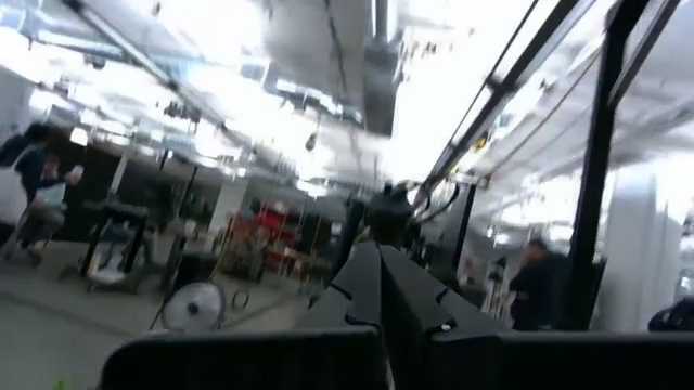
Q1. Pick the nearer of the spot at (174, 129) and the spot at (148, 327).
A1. The spot at (148, 327).

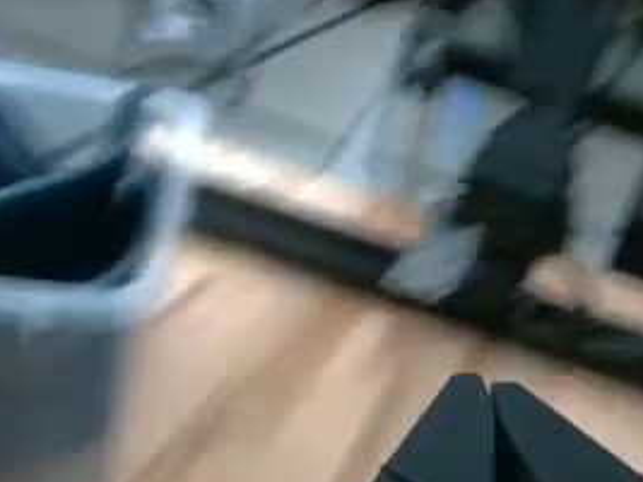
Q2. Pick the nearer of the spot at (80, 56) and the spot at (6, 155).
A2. The spot at (6, 155).

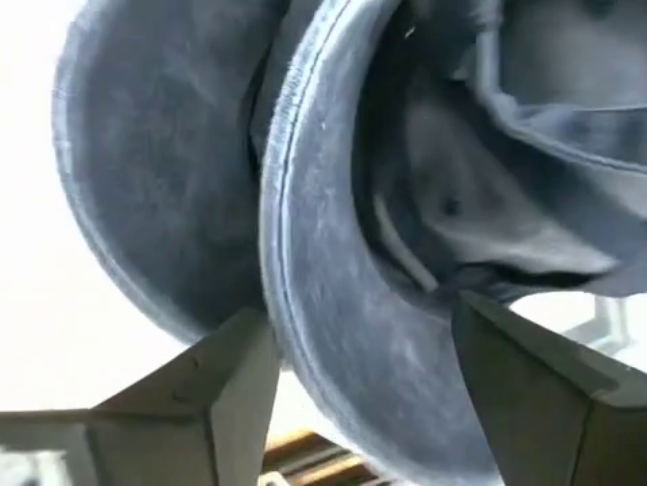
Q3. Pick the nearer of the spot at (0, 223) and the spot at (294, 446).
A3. The spot at (0, 223).

